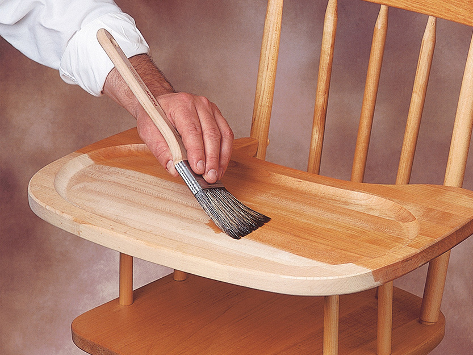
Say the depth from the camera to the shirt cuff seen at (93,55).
Its depth is about 124.7 centimeters.
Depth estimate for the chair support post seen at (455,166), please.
Close to 120.3 centimeters.
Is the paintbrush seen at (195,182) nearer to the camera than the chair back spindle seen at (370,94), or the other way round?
The paintbrush, it seems.
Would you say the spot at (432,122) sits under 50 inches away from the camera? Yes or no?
No
